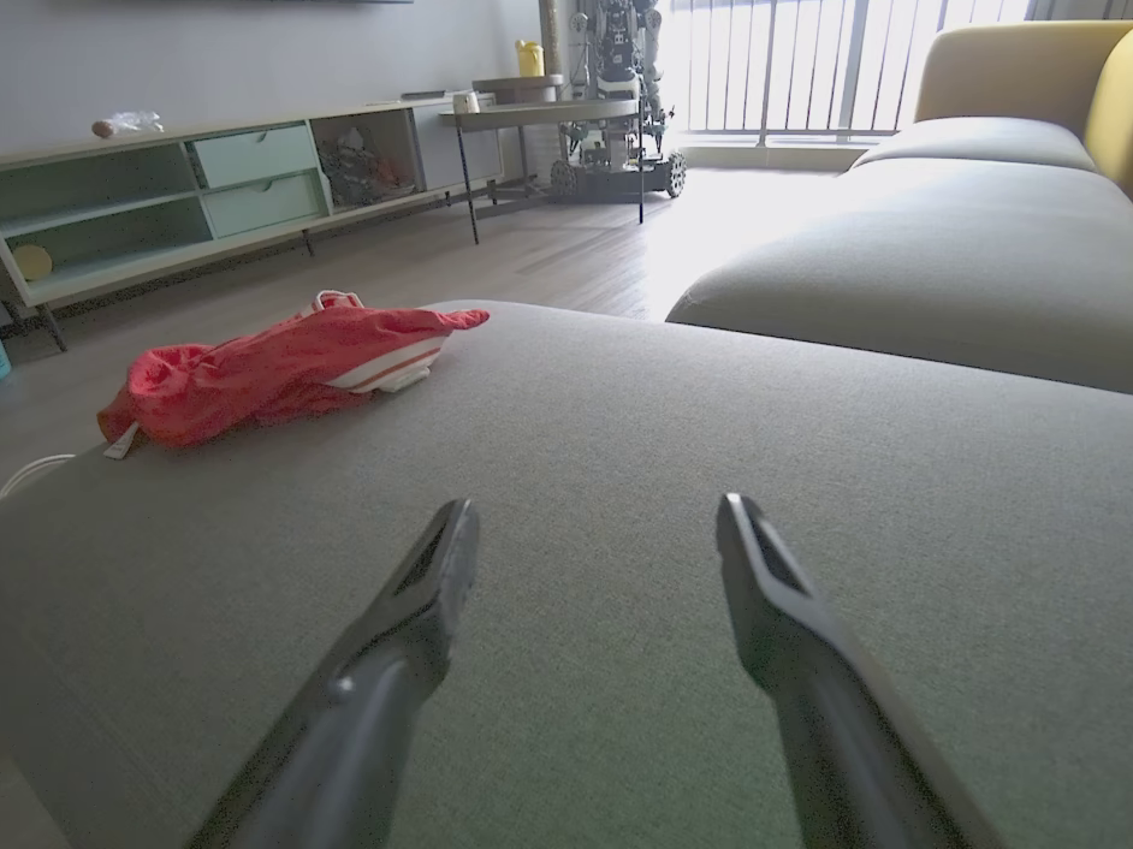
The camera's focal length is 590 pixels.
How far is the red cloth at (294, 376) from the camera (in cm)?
40.8
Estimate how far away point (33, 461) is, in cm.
120.3
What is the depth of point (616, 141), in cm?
306.4
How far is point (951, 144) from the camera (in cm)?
154.2
